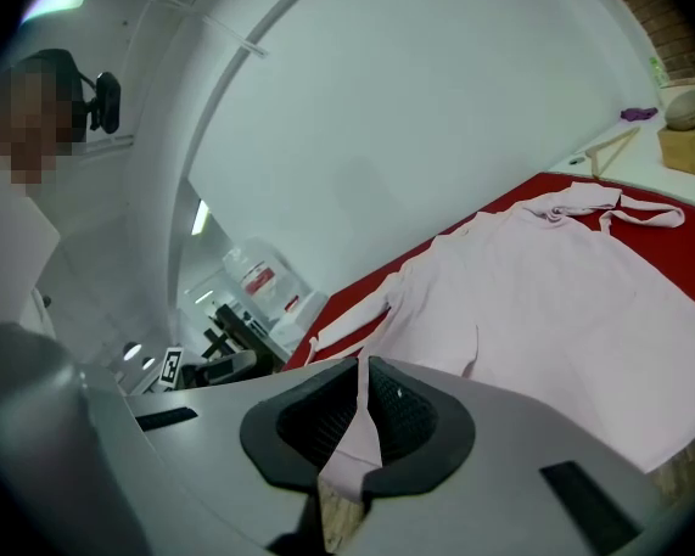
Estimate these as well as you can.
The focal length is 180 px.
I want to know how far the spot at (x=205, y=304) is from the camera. Estimated at 137.9in.
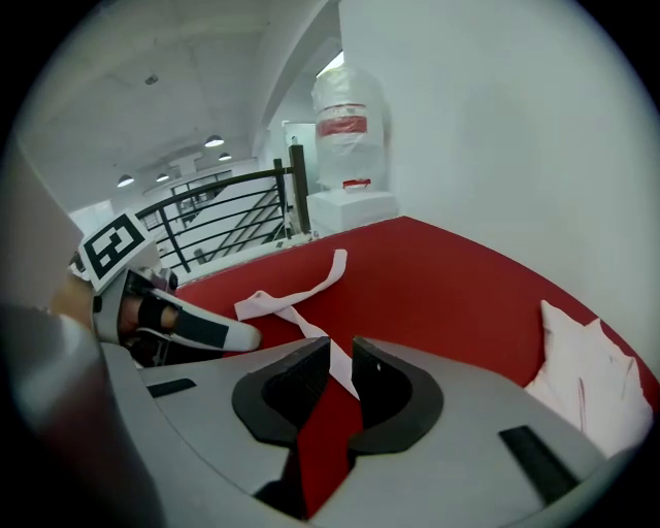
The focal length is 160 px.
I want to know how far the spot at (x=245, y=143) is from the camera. Estimated at 150.0in.
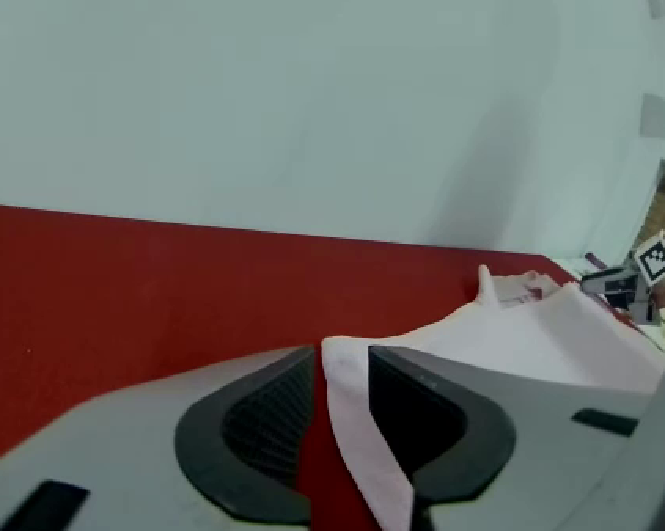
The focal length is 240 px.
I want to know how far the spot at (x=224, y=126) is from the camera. Estimated at 7.4in.
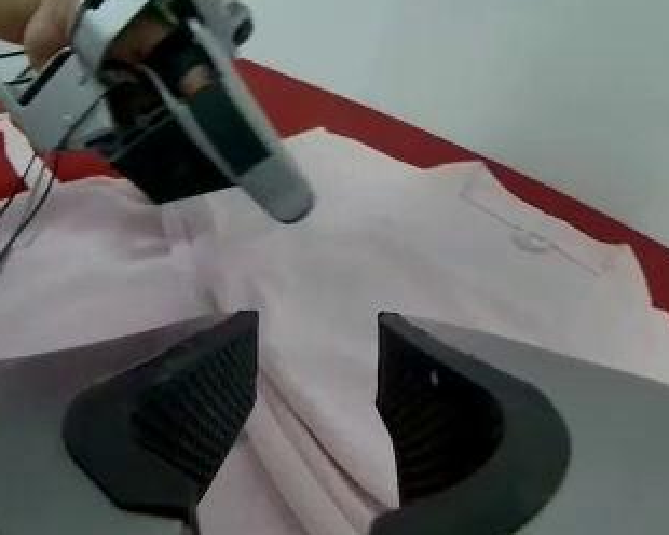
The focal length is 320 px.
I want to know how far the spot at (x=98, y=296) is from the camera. Estimated at 7.0in.
